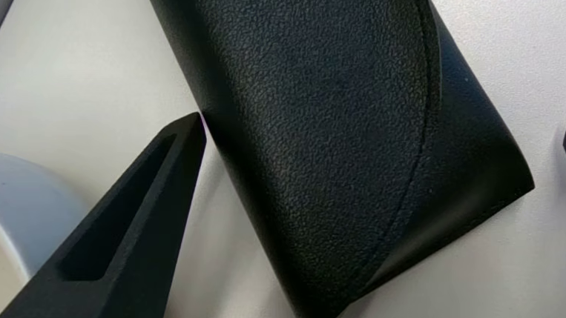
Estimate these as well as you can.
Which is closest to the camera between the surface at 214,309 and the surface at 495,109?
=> surface at 495,109
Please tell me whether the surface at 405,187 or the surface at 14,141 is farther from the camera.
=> surface at 14,141
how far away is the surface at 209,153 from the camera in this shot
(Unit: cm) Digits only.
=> 15.7
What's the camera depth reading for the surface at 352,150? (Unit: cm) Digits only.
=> 11.4
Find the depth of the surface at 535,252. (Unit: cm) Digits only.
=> 12.8
